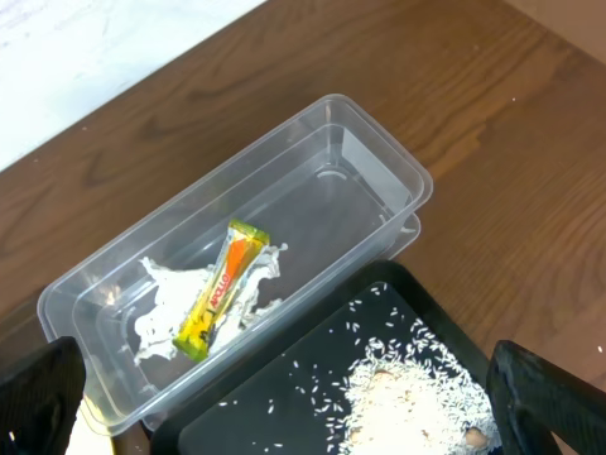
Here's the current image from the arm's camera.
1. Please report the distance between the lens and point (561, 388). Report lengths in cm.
About 7.4 cm from the camera.
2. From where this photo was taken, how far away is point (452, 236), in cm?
Somewhere near 42.3 cm.
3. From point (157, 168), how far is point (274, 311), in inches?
Around 10.0 in.
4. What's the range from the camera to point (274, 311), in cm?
The camera is 33.5 cm from point (274, 311).
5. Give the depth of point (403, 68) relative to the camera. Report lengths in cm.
It's about 51.2 cm away.
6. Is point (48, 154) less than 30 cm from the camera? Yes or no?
No
